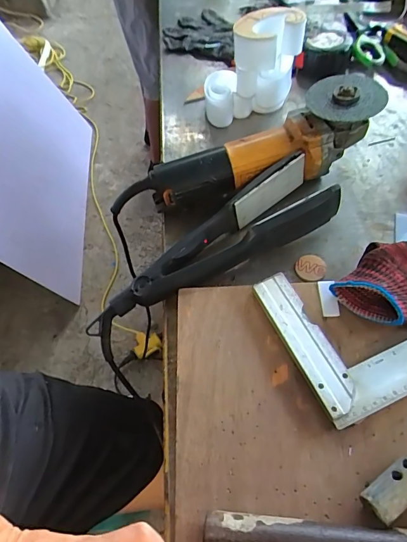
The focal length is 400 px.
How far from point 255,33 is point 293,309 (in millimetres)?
361

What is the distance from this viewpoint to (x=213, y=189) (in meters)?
0.48

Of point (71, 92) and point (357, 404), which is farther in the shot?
point (71, 92)

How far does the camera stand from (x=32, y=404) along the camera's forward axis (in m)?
0.41

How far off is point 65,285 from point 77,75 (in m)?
1.25

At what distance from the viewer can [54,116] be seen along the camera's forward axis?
152.2 centimetres

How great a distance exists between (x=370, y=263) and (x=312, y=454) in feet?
0.63

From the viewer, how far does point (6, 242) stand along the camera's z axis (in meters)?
1.31

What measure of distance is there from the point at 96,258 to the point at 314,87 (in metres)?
1.09

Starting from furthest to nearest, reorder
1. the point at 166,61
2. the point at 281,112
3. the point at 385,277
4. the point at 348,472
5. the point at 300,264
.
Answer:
the point at 166,61 > the point at 281,112 > the point at 300,264 > the point at 385,277 > the point at 348,472

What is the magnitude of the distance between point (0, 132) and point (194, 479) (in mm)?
1391

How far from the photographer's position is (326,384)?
0.34 m

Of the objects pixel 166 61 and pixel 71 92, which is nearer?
pixel 166 61

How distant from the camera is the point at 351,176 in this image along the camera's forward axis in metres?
0.51

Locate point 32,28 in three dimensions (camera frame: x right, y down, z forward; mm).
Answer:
(-899, -1272, 2074)

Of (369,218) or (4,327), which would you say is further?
(4,327)

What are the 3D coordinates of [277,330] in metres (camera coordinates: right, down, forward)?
(0.071, 0.056, 0.375)

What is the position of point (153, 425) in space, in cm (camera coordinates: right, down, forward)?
(-5.9, 18.0, 46.0)

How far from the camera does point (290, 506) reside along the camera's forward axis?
0.31m

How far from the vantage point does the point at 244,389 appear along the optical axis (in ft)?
1.16

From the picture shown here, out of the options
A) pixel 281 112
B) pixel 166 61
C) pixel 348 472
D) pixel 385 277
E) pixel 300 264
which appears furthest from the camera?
pixel 166 61

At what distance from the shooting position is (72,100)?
5.786 ft

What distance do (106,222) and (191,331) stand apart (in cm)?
115.7
